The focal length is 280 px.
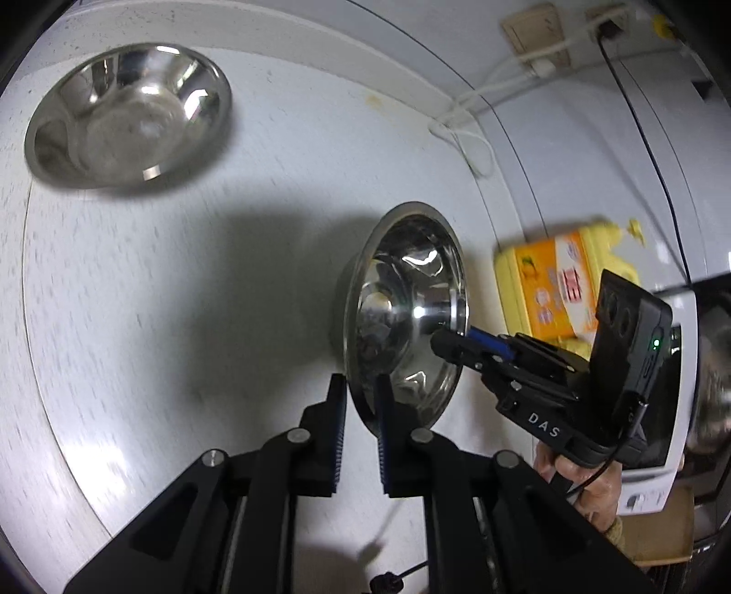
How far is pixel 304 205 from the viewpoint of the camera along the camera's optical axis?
174 mm

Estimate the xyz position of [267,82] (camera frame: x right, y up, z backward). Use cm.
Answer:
(-7.7, 18.3, -16.5)

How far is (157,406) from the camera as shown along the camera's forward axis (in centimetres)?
9.8

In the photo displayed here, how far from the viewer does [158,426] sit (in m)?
0.10

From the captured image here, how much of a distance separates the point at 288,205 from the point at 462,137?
1.203 ft

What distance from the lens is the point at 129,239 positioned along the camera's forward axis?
99 millimetres

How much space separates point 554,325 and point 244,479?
36.0 centimetres

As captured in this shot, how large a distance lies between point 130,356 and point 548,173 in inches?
19.37

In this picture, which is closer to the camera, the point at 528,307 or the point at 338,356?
the point at 338,356

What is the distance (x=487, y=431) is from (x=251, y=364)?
283mm

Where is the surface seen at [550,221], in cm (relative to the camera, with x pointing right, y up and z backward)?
(27.8, 12.6, -33.4)

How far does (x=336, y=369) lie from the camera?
0.554 feet

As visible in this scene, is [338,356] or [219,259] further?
[338,356]

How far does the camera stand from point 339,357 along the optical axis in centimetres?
17.2

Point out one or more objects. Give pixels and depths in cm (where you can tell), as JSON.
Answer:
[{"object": "white appliance", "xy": [662, 433]}, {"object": "steel bowl", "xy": [406, 315], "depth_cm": 17.7}, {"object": "yellow detergent bottle", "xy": [562, 283], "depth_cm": 27.8}]

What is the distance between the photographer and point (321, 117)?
19.8 centimetres

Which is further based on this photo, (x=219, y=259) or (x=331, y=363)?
(x=331, y=363)

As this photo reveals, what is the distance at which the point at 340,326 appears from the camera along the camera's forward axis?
0.18 m
